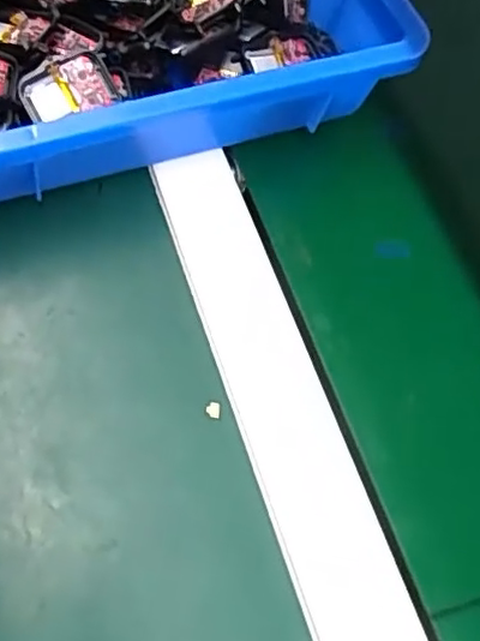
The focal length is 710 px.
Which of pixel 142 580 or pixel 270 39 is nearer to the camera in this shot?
pixel 142 580

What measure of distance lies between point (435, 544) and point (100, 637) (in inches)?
5.68

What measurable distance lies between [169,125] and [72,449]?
6.01 inches

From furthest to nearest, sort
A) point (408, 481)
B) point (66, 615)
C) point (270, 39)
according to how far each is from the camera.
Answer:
1. point (270, 39)
2. point (408, 481)
3. point (66, 615)

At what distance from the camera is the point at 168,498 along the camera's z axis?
0.308 metres

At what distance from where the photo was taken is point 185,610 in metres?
0.296

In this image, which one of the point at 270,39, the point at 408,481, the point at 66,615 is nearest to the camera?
the point at 66,615

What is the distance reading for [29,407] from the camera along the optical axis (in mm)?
309

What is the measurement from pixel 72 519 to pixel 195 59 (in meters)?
0.231

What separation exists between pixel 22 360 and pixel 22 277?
0.043 meters

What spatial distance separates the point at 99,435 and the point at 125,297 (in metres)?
0.068

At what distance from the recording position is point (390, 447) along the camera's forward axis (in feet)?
1.110

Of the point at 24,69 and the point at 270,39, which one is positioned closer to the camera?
the point at 24,69

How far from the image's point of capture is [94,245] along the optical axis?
0.346 m

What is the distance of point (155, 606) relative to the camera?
29.5 cm

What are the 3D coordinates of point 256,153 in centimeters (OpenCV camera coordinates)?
(0.8, -9.1, 38.4)

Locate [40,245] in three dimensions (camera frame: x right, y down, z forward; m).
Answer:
(-0.098, -0.037, 0.340)

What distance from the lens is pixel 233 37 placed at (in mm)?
367

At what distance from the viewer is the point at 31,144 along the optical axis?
11.36 inches

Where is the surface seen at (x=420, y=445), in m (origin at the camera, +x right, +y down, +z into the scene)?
(0.078, 0.054, 0.341)

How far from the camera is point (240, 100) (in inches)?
12.83

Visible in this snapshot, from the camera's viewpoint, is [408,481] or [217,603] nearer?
[217,603]

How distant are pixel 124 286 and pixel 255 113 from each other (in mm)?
107
